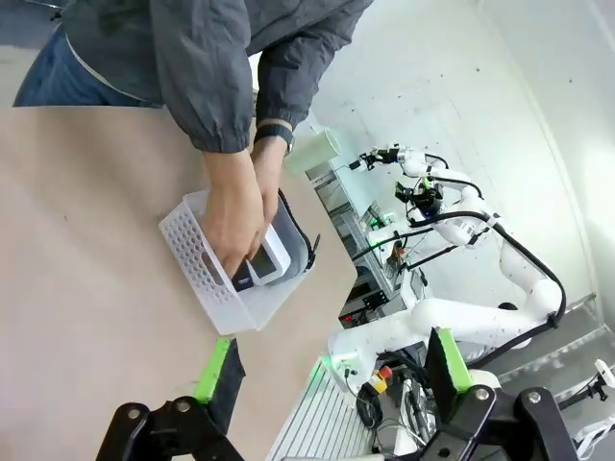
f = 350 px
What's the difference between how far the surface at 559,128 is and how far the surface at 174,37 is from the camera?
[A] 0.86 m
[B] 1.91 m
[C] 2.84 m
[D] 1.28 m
[B]

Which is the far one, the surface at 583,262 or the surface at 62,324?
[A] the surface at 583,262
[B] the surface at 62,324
[A]

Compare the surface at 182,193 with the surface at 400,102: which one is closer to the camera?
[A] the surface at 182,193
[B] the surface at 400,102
[A]

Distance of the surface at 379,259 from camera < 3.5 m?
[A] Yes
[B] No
[A]

